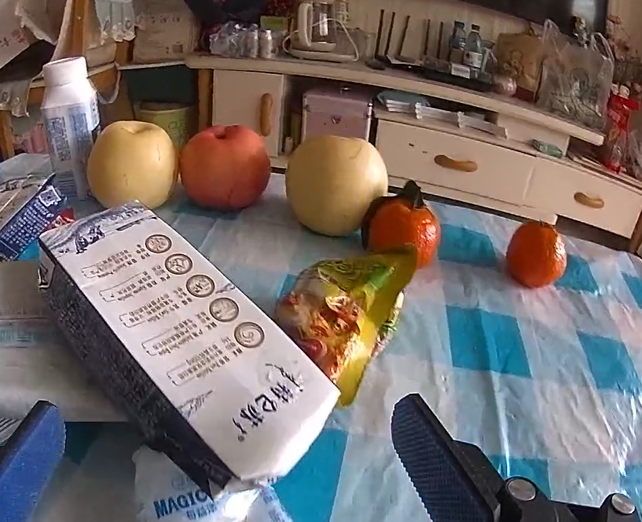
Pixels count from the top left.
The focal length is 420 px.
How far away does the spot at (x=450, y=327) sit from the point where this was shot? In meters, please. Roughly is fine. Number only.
0.26

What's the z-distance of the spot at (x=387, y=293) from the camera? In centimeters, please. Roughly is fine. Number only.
21

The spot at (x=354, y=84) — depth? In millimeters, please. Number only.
1385

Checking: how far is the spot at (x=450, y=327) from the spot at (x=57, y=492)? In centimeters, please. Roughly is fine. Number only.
24

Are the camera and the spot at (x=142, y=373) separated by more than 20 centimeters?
no

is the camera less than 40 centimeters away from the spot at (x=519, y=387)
yes

